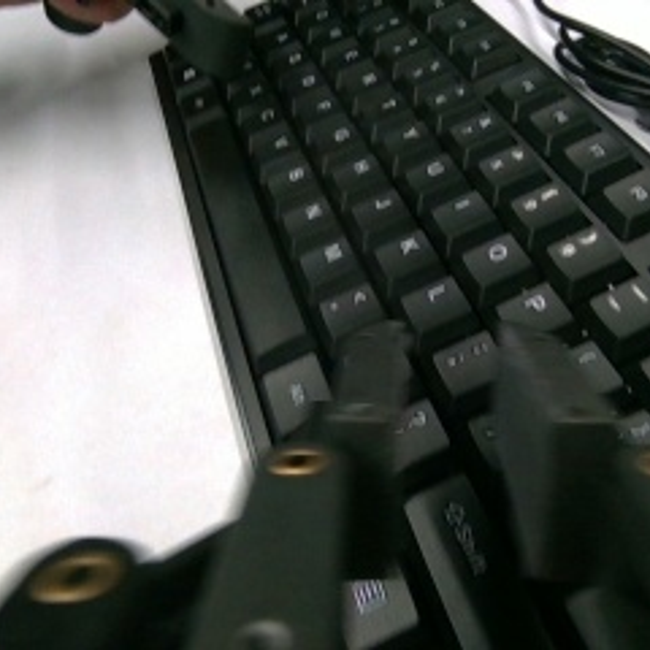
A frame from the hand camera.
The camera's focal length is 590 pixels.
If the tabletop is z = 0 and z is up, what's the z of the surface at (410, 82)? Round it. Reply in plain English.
Its height is 2 cm.
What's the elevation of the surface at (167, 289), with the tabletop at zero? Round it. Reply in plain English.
Its height is 0 cm.
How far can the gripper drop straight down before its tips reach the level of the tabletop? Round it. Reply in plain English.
I'd estimate 4 cm.
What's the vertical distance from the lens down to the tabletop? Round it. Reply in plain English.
It's 14 cm up.
